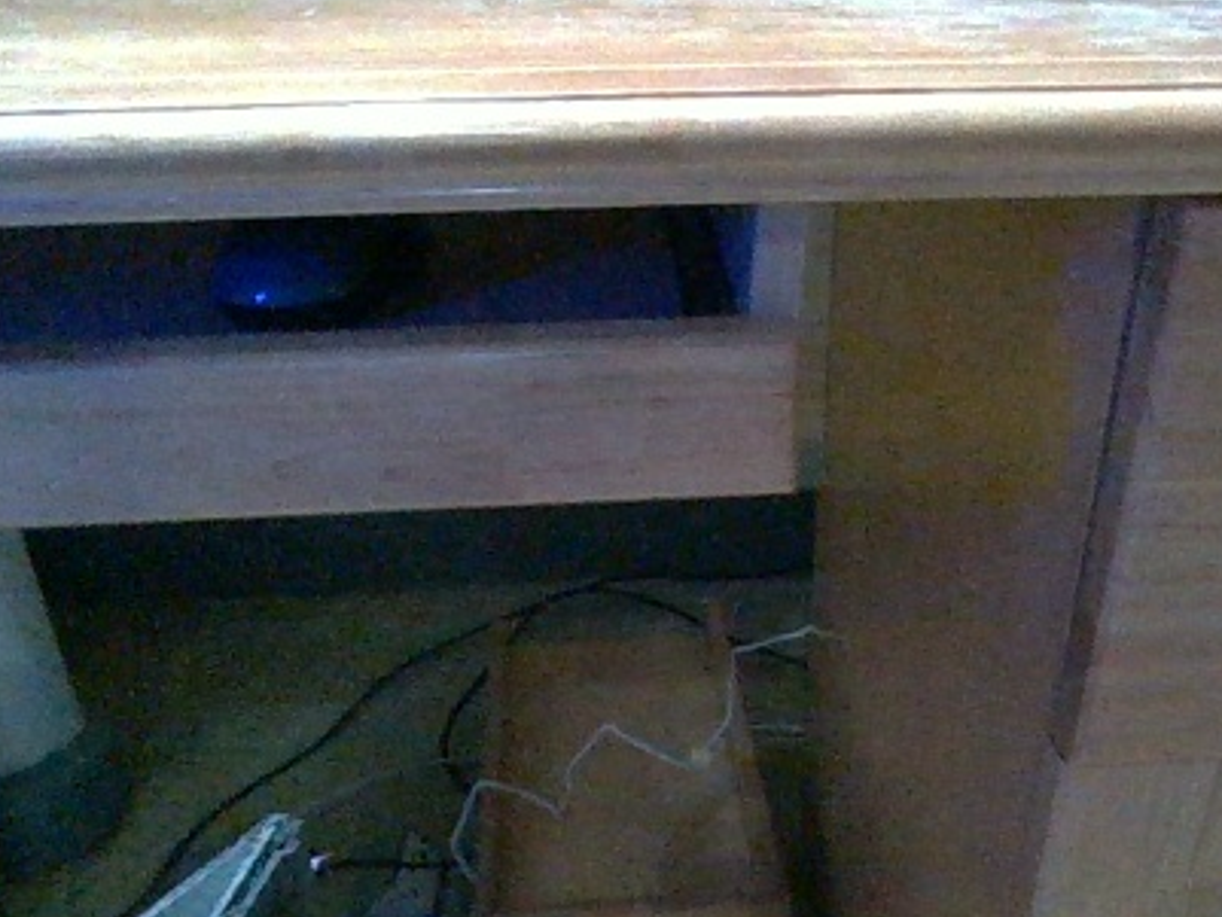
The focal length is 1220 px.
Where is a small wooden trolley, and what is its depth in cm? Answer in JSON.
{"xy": [626, 824], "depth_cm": 96.4}
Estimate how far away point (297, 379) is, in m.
0.32
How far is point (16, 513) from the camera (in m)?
0.34
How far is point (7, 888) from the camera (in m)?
1.06
